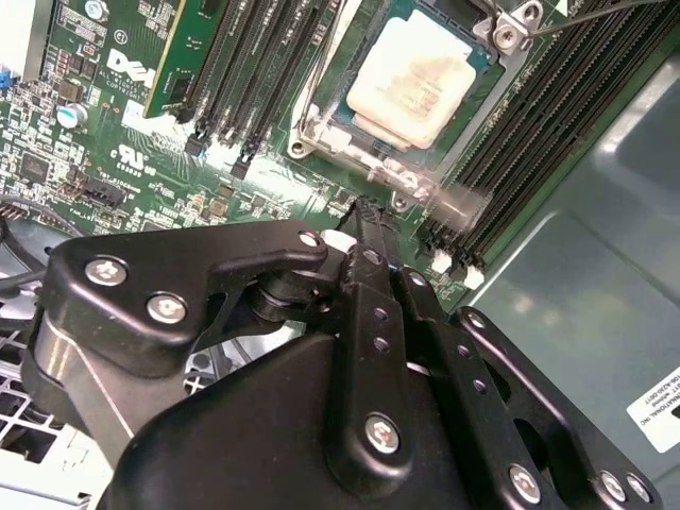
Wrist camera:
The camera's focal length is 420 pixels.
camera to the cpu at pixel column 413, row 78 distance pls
16.9 centimetres
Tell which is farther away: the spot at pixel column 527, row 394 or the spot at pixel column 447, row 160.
the spot at pixel column 447, row 160
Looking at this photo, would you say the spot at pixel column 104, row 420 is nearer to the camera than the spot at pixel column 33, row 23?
yep
